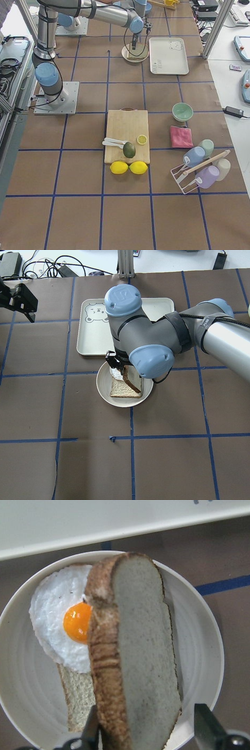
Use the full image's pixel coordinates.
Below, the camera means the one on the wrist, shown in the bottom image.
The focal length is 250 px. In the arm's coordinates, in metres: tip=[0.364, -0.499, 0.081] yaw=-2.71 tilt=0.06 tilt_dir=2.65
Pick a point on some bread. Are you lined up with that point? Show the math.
Bread: at (145, 649)
Going straight down, the gripper lands at: (148, 718)
Offset right in the image ≈ -0.003 m
Offset up in the image ≈ 0.046 m
Image right, in the arm's axes = (cos(yaw), sin(yaw)) = (cos(-2.71), sin(-2.71)) = (-0.908, -0.418)
Image up, in the arm's axes = (-sin(yaw), cos(yaw)) = (0.418, -0.908)
Move = offset right × image right + offset up × image up = -0.003 × (-0.908, -0.418) + 0.046 × (0.418, -0.908) = (0.022, -0.041) m
Goal = tip + move = (0.364, -0.499) + (0.022, -0.041) = (0.386, -0.540) m
Length of the move = √(0.022² + (-0.041)²) = 0.047 m
Lined up (within 0.02 m)? 0.047 ≥ 0.02, so no
